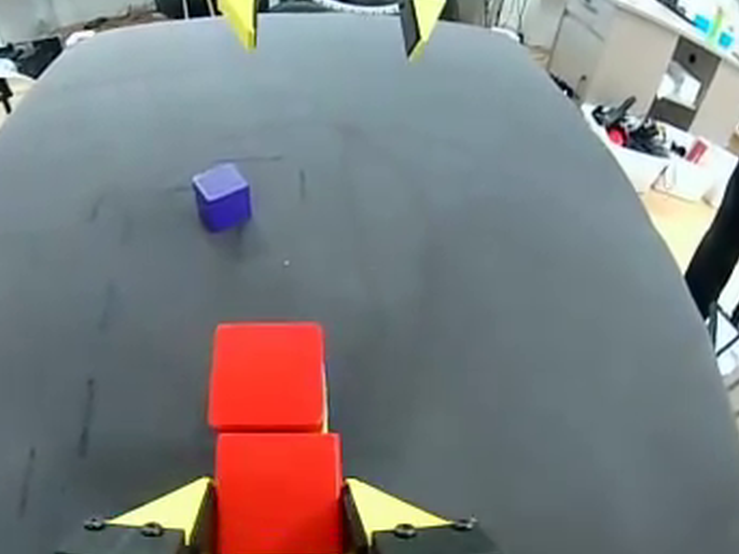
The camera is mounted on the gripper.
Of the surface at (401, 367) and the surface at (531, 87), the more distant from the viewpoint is the surface at (531, 87).
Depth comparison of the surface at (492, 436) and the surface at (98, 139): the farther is the surface at (98, 139).
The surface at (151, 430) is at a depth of 8.3 in.
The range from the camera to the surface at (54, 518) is 6.6 in.
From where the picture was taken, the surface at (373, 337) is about 10.5 in away.
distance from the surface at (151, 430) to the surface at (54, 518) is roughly 3.0 in
